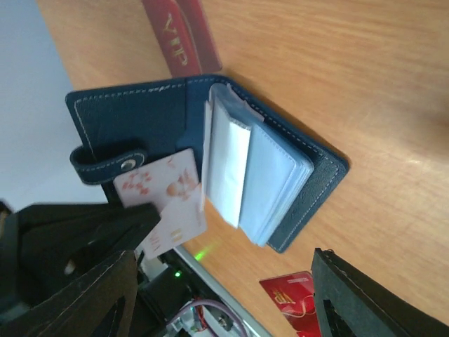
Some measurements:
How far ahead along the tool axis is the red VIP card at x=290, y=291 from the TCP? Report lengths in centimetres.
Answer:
8.4
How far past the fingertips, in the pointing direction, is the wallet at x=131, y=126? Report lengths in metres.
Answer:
0.071
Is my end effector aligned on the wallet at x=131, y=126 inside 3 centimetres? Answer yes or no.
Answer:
No.
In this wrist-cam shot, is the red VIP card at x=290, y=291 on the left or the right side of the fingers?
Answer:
right
